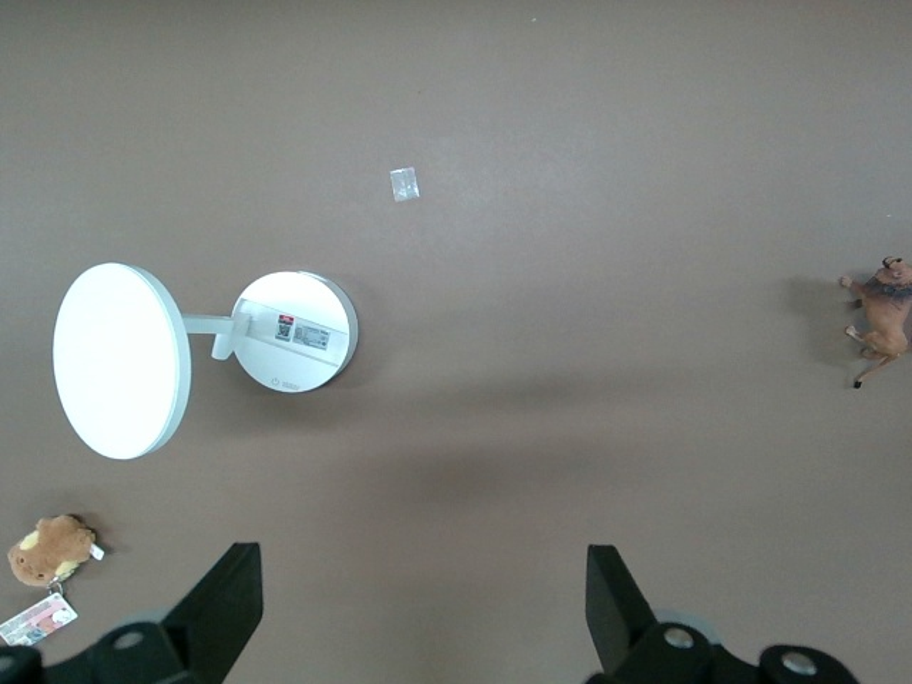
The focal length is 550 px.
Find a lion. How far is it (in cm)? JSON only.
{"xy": [885, 298], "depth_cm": 49.3}
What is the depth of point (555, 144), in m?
0.528
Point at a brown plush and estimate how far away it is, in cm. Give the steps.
Position in the image: (54, 549)
Edge pixels: (33, 531), (72, 572)
Apparent size = √((72 − 33)² + (572 − 531)²) = 57 px
True size ≈ 5.9 cm
Distance = focal length × true size ÷ apparent size = 550 × 5.9 ÷ 57 = 56.9 cm
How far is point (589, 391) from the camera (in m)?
0.560
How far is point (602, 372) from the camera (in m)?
0.557
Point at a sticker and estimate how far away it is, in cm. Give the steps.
Position in the image: (52, 613)
Edge pixels: (27, 608), (45, 637)
Apparent size = √((45 − 27)² + (637 − 608)²) = 34 px
True size ≈ 3.9 cm
Distance = focal length × true size ÷ apparent size = 550 × 3.9 ÷ 34 = 63.1 cm
